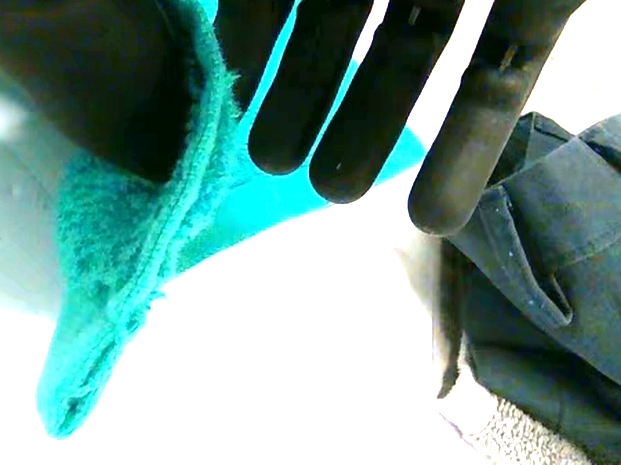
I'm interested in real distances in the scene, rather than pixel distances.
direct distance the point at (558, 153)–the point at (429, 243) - 13.0 cm
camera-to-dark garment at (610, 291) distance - 19.4 cm
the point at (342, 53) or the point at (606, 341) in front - the point at (342, 53)
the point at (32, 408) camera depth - 11.4 cm
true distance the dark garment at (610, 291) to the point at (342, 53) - 13.1 cm
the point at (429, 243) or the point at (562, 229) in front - the point at (562, 229)
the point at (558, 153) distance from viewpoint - 20.4 cm
